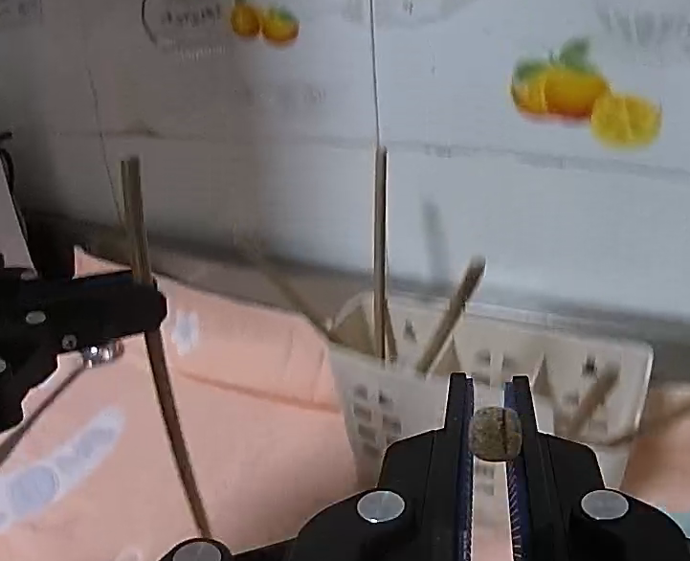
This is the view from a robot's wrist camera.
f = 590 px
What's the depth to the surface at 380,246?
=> I'd say 40.4cm.
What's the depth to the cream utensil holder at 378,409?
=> I'd say 36.6cm.
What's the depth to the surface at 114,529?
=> I'd say 41.9cm.
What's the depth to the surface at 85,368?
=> I'd say 60.8cm.
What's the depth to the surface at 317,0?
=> I'd say 39.1cm.
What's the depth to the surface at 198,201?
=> I'd say 54.9cm.
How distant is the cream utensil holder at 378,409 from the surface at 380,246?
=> They're about 11.1cm apart.
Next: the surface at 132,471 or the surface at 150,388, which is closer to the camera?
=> The surface at 132,471 is closer.
